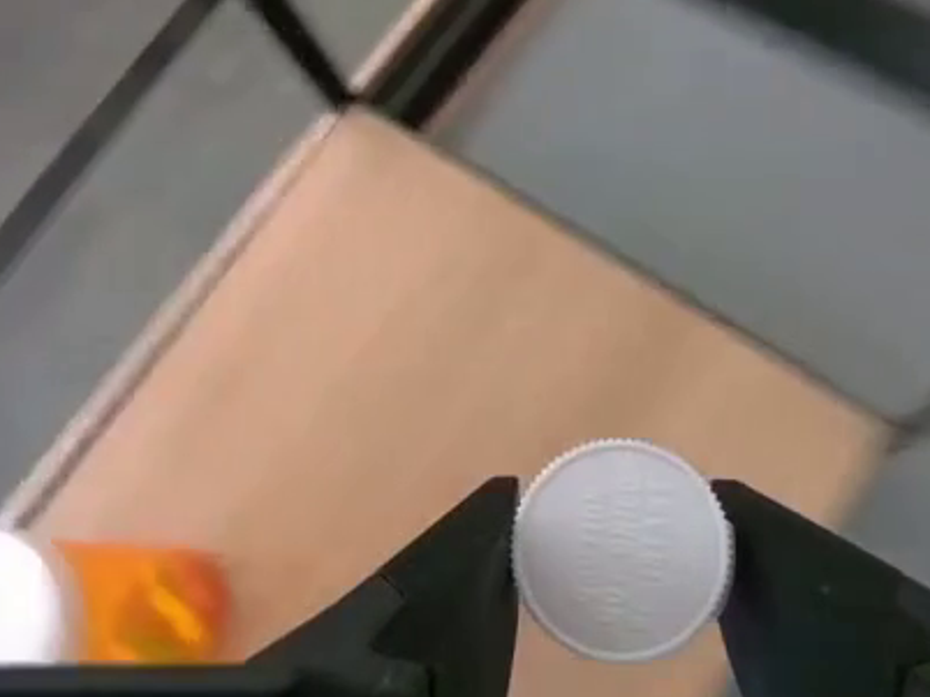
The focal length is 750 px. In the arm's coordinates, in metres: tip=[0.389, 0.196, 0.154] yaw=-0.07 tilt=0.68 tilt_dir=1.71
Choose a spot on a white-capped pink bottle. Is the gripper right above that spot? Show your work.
White-capped pink bottle: at (621, 545)
Where the gripper would land: (617, 510)
Offset right in the picture: about 0.002 m
Offset up in the picture: about -0.007 m
Picture right, in the arm's axes = (cos(yaw), sin(yaw)) = (cos(-0.07), sin(-0.07)) = (0.998, -0.070)
Picture up, in the arm's axes = (-sin(yaw), cos(yaw)) = (0.070, 0.998)
Move = offset right * picture right + offset up * picture up = 0.002 * (0.998, -0.070) + (-0.007) * (0.070, 0.998) = (0.002, -0.007) m
New position = tip + move = (0.389, 0.196) + (0.002, -0.007) = (0.391, 0.189) m
Distance to move = sqrt(0.002^2 + (-0.007)^2) = 0.007 m
Lined up (within 0.02 m)? 0.007 < 0.02, so yes
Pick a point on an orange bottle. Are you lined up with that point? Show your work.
Orange bottle: at (126, 600)
Where the gripper would land: (617, 510)
Offset right in the picture: about -0.125 m
Offset up in the picture: about -0.010 m
Picture right, in the arm's axes = (cos(yaw), sin(yaw)) = (cos(-0.07), sin(-0.07)) = (0.998, -0.070)
Picture up, in the arm's axes = (-sin(yaw), cos(yaw)) = (0.070, 0.998)
Move = offset right * picture right + offset up * picture up = -0.125 * (0.998, -0.070) + (-0.010) * (0.070, 0.998) = (-0.125, -0.001) m
New position = tip + move = (0.389, 0.196) + (-0.125, -0.001) = (0.264, 0.195) m
Distance to move = sqrt((-0.125)^2 + (-0.001)^2) = 0.125 m
Lined up (within 0.02 m)? 0.125 >= 0.02, so no
